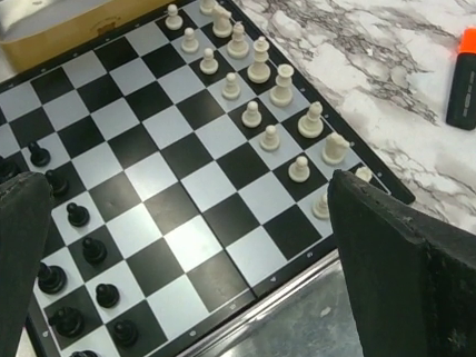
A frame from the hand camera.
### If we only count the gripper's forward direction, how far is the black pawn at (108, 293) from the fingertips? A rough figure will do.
4 cm

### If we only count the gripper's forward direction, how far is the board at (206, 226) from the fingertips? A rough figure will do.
9 cm

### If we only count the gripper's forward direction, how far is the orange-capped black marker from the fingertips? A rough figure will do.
21 cm

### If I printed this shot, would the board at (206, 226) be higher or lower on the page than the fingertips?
lower

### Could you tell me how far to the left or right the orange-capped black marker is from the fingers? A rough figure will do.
right by 23 cm

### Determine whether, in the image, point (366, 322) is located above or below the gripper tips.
below

